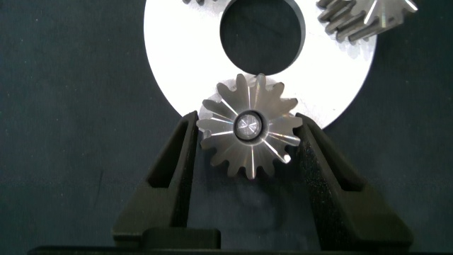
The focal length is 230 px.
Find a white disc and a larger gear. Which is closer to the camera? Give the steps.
White disc: at (323, 78), depth ≈ 14.2 cm
Larger gear: at (249, 126), depth ≈ 11.0 cm
Compare the depths: 11.0 < 14.2
Answer: larger gear
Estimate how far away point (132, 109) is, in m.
0.146
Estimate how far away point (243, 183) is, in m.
0.156
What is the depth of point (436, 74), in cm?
15.4
